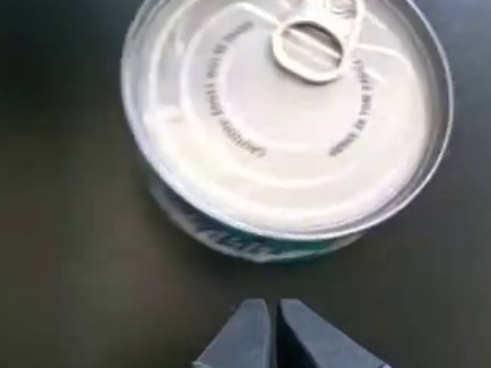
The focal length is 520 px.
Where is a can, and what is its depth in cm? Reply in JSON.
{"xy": [286, 108], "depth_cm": 12.4}
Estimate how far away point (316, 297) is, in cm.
15.7
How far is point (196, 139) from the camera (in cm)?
12.0
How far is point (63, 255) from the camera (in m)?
0.15
